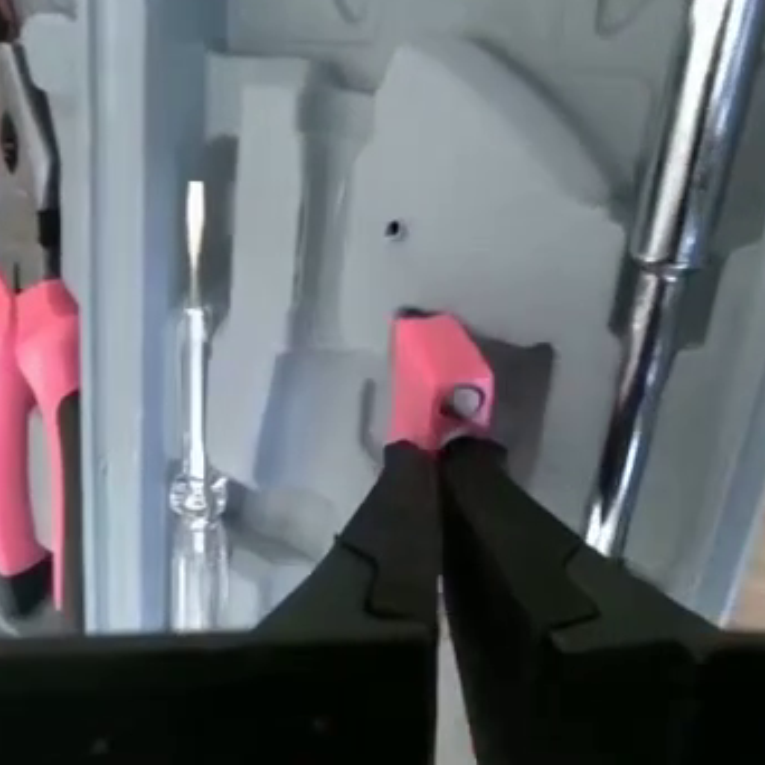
**Question:** Which way must you shift to be aligned with the chrome socket bar: left or right?
**Answer:** right

**Question:** Need depth of the chrome socket bar from the camera. Give it in centimeters.
**Answer:** 10.0

